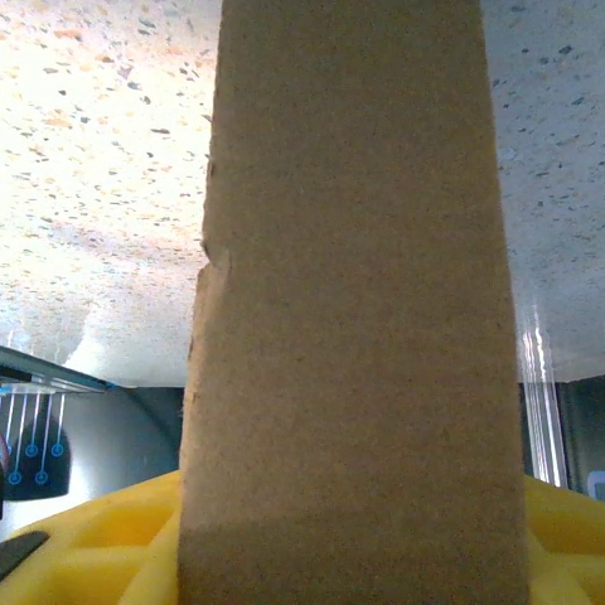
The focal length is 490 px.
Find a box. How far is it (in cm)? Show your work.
Pixel: (351, 315)
Opposite edges: (195, 302), (512, 302)
Apparent size = 512 − 195 = 317 px
True size ≈ 3.8 cm
Depth = focal length × true size / apparent size = 490 × 3.8 / 317 = 5.9 cm
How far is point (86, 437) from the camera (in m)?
0.755
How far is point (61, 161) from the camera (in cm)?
13.8
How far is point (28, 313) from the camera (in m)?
0.296
